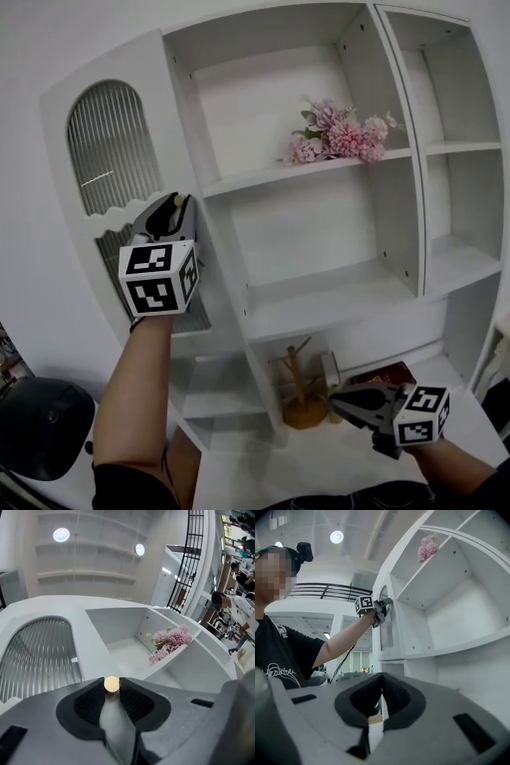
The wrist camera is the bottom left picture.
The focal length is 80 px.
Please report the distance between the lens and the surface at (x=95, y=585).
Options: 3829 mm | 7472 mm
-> 3829 mm
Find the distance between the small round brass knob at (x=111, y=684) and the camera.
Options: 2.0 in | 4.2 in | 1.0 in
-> 4.2 in
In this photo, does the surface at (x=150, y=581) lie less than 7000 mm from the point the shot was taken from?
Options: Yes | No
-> Yes
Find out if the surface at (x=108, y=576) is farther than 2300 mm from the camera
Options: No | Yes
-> Yes
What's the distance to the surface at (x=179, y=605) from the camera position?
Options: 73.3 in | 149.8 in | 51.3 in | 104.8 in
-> 149.8 in
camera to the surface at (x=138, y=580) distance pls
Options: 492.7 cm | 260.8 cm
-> 492.7 cm
